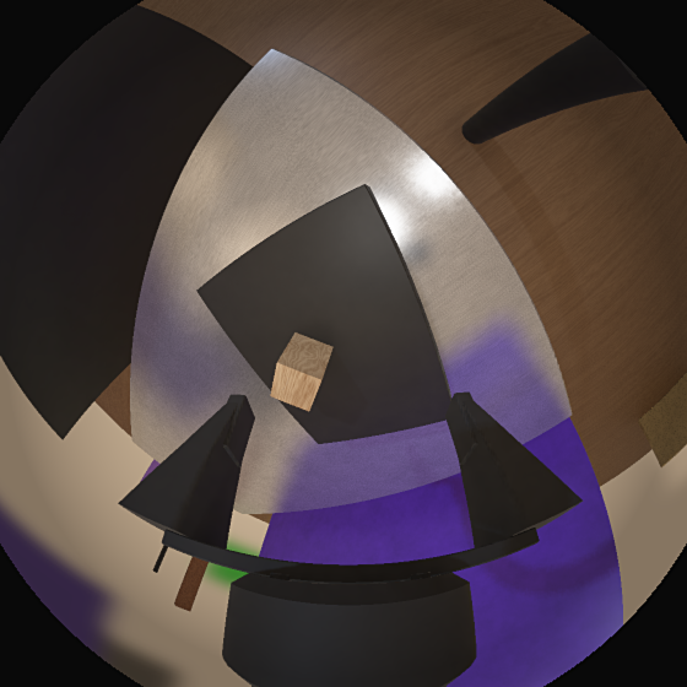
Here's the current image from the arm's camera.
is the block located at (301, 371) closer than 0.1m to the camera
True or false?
False
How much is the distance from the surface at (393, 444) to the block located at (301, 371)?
Straight line: 0.252m.
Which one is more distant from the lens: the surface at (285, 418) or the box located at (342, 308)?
The surface at (285, 418) is the farther one.
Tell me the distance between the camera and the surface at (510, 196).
0.608m.
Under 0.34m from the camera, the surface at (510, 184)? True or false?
False
